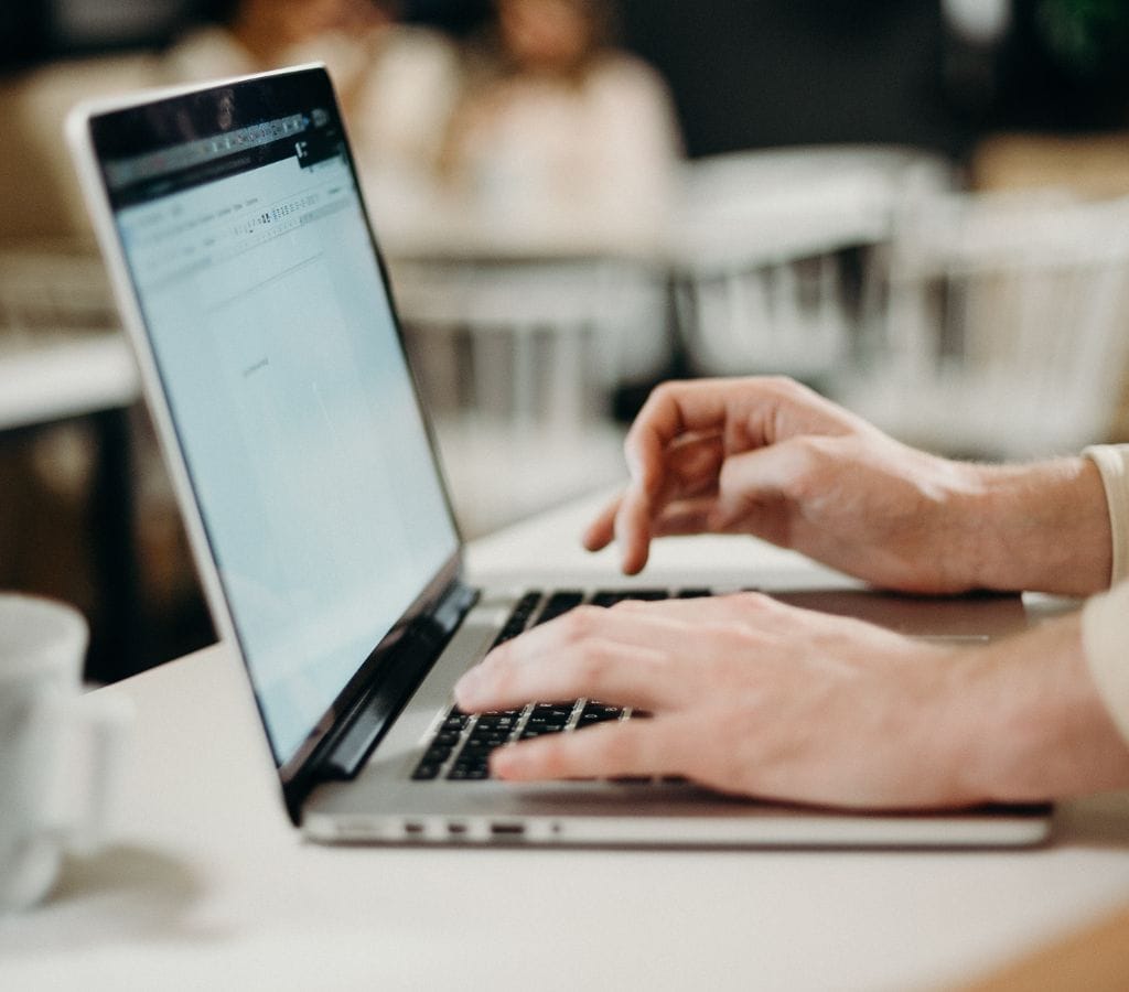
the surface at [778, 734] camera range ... 62.1 centimetres
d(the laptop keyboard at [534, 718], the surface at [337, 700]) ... 6.4 centimetres
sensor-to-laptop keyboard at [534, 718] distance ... 67.9 centimetres
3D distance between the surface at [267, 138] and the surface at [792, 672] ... 25.3 centimetres
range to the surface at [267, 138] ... 70.7 centimetres
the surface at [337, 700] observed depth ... 67.0 centimetres
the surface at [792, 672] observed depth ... 63.9 centimetres
